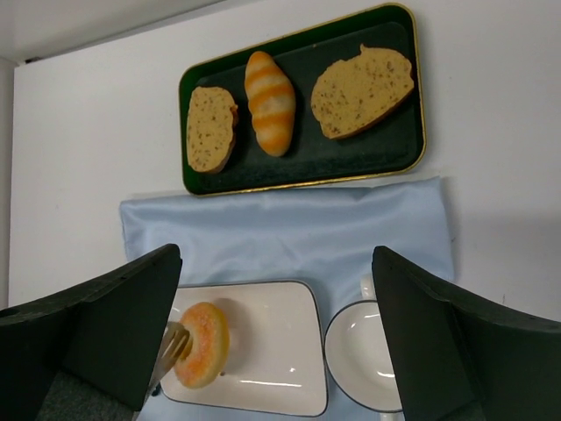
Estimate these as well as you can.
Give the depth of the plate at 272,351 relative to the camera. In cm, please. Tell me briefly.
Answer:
The depth of the plate at 272,351 is 41.4 cm.
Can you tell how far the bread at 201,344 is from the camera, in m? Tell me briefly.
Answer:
From where the picture was taken, the bread at 201,344 is about 0.399 m away.
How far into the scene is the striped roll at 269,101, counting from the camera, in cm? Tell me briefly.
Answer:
The range from the camera to the striped roll at 269,101 is 39.7 cm.
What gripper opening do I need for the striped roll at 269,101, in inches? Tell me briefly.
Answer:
The width of the striped roll at 269,101 is 2.3 in.
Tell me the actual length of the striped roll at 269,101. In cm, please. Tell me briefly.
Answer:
The longest measurement of the striped roll at 269,101 is around 12.7 cm.
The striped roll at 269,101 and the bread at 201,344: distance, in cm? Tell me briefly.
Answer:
The estimated distance from the bread at 201,344 to the striped roll at 269,101 is 29.3 cm.
